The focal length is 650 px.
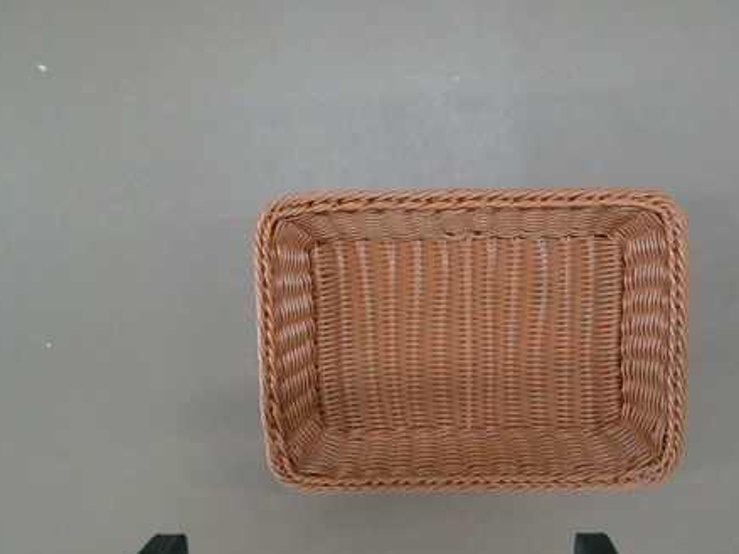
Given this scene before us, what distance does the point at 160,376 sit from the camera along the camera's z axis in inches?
23.93

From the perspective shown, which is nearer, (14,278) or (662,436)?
(662,436)

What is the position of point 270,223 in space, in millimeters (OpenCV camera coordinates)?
(-77, -42, 527)

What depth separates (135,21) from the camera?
1.939 feet

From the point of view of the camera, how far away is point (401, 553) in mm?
596

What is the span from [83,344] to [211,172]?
0.643 ft

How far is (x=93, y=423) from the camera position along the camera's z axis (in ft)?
2.022

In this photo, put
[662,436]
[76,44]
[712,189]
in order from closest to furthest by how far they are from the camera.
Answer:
[662,436], [712,189], [76,44]

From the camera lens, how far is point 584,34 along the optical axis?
555 mm

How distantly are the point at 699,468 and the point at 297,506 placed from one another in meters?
0.372

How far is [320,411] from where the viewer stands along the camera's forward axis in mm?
591

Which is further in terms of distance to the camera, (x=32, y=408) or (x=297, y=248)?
(x=32, y=408)

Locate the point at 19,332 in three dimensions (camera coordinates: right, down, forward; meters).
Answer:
(-0.317, 0.051, 0.618)

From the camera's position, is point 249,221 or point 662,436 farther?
point 249,221

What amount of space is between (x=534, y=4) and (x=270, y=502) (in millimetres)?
504

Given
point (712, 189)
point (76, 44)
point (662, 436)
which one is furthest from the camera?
point (76, 44)

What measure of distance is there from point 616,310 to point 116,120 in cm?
47.2

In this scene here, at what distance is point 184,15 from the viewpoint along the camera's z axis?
0.587 metres

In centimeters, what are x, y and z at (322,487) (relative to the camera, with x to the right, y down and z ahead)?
(-3.8, 17.4, 53.6)

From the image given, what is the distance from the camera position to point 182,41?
588mm

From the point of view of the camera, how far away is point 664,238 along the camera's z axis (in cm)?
50.5

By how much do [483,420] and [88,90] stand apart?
0.456 meters

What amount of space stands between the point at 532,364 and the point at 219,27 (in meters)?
0.403
